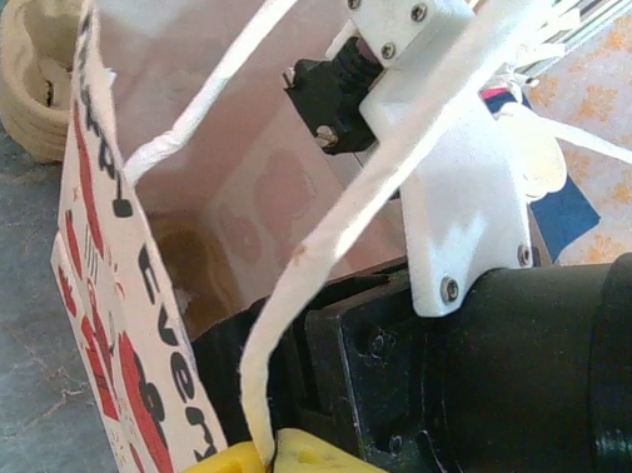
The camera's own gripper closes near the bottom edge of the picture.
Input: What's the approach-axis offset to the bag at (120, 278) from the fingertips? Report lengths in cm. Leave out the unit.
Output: 5.6
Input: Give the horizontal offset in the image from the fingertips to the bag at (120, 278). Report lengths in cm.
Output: 4.5 to the left
